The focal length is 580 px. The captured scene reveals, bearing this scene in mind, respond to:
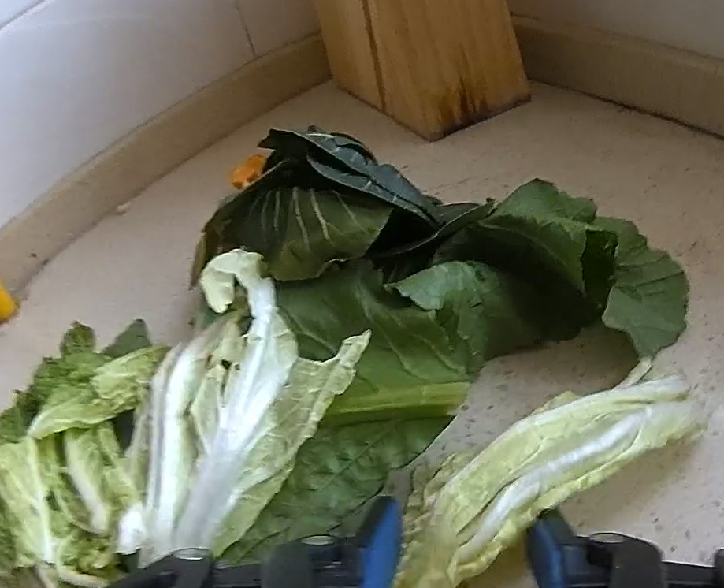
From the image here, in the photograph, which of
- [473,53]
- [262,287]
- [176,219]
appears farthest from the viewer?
[176,219]

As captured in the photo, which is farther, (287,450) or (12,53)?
(12,53)

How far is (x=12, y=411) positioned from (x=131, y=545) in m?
0.150

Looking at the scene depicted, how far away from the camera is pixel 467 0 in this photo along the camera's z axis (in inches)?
12.35

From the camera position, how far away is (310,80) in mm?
473

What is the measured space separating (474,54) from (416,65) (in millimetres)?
36

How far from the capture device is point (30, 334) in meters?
0.338

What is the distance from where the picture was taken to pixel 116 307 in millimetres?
320

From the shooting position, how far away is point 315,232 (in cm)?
20.4

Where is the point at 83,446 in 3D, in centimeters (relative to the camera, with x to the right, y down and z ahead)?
(-11.3, 5.5, 21.2)

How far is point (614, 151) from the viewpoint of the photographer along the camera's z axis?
289 mm

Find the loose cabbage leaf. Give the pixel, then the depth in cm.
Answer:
[540,470], 13.1 cm

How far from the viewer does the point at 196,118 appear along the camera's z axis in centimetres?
43.8

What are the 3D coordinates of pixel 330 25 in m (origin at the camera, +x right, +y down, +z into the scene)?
(-0.029, -0.195, 0.401)

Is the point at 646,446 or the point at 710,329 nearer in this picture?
the point at 646,446

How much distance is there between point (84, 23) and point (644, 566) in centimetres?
45.3

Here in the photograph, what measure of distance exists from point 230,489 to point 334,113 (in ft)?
1.025

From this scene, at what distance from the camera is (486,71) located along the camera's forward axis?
337 millimetres
